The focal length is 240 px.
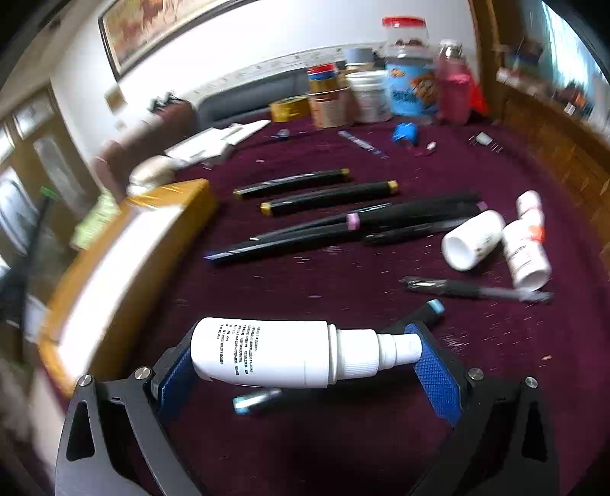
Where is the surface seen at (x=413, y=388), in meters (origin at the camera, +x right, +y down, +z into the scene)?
(0.062, 0.076, 0.111)

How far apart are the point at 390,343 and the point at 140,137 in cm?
169.8

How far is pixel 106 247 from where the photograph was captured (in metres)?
0.300

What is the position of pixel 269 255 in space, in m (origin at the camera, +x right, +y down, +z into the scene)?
(-0.033, -0.003, 0.210)

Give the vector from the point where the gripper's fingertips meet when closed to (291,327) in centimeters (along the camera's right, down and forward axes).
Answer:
(-0.7, -0.9, -4.0)

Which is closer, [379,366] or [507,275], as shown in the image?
[379,366]

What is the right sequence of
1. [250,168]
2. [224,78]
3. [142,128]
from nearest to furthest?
[250,168] → [142,128] → [224,78]

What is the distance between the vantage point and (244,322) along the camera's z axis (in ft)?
0.300

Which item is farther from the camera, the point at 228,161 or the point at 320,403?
the point at 228,161

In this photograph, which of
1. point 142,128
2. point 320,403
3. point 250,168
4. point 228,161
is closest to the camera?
point 320,403

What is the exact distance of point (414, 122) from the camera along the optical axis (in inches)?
14.10

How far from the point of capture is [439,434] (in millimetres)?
87

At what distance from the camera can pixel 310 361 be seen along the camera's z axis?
0.262ft

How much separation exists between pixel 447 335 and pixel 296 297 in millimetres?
111

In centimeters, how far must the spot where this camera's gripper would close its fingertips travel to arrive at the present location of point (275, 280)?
6.8

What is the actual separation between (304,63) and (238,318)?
1751mm

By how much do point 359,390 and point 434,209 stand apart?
16.2cm

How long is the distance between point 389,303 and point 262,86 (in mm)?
1612

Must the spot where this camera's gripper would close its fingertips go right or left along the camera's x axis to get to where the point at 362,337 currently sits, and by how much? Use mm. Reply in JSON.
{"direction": "right", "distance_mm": 21}

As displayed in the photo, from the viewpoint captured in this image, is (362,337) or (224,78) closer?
(362,337)

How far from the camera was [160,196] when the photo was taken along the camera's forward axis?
312 millimetres

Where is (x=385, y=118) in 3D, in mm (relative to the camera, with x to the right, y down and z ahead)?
(159, -281, 391)

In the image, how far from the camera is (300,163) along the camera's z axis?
0.322 meters

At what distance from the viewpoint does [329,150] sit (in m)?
0.331

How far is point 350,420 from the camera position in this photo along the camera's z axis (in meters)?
0.108

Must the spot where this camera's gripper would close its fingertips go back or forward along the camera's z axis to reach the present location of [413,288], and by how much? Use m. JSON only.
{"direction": "forward", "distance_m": 0.024}

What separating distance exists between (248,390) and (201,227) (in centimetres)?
20.1
